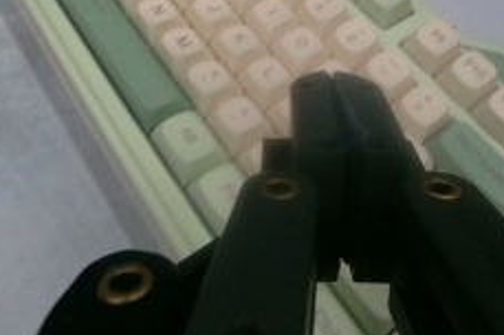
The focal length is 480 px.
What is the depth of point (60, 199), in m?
0.166
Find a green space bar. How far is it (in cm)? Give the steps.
Pixel: (148, 91)
Edges: (80, 32), (118, 6)
Size in the image = √((118 - 80)² + (32 - 6)²) = 46 px
True size ≈ 1.7 cm
Distance = focal length × true size / size in the image = 480 × 1.7 / 46 = 17.7 cm
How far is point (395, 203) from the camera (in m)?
0.078
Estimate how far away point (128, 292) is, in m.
0.059
